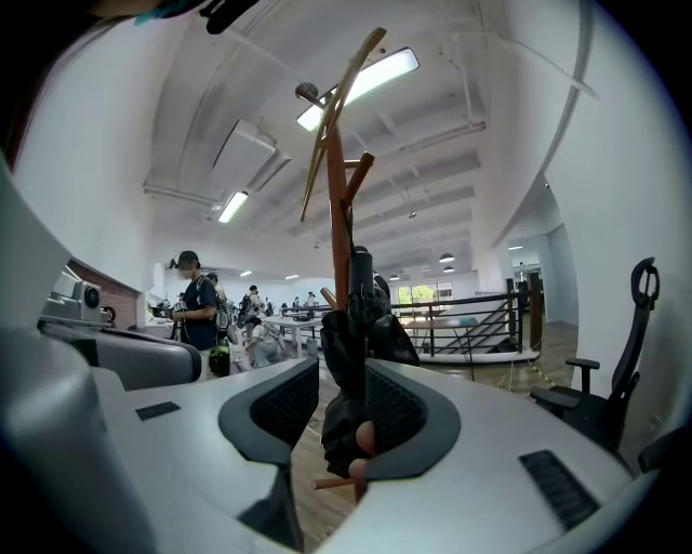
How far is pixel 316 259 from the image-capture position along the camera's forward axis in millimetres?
4728

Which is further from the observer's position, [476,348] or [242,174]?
[476,348]

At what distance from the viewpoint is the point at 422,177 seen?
282.7 cm

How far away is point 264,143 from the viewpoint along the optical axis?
1.31 meters

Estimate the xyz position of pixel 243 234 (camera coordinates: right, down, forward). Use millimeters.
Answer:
(-2698, -1117, 3867)

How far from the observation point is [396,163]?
2.53 metres

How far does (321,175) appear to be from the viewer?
2.56 meters

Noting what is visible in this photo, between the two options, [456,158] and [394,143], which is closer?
[394,143]

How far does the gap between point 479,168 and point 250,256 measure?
5.59 meters

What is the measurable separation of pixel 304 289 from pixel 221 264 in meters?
2.29

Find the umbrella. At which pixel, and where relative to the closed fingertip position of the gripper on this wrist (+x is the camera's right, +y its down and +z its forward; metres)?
[351, 326], offset (0.013, -0.004, 0.051)

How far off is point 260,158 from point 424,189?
3.20 m

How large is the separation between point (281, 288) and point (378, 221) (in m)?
3.24

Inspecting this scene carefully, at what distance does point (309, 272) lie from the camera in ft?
14.97

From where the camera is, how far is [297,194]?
117.33 inches

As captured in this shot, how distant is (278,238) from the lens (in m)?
4.33

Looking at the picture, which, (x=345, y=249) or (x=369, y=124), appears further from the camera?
(x=369, y=124)

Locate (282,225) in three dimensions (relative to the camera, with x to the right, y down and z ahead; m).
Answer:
(-1.634, -1.321, 4.005)
